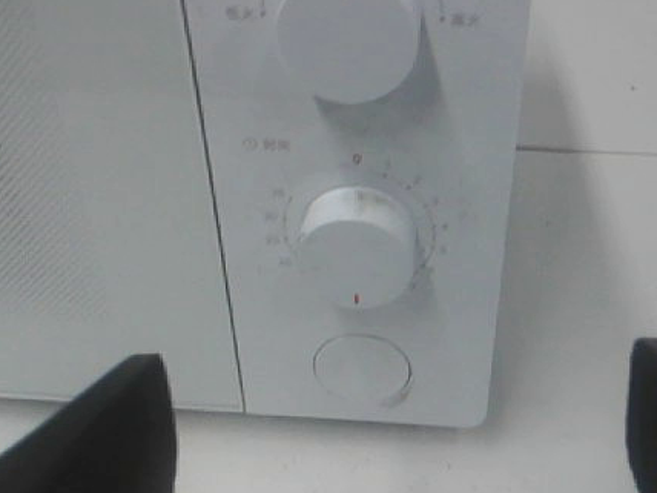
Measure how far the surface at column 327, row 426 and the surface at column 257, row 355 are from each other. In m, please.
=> Roughly 0.057 metres.
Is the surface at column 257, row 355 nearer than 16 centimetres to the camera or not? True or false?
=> false
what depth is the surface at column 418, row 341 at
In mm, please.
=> The surface at column 418, row 341 sits about 269 millimetres away.
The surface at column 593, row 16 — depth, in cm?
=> Close to 68.7 centimetres.
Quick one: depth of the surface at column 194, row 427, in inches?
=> The depth is 12.6 inches.
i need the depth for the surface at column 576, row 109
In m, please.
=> It's about 0.538 metres away.
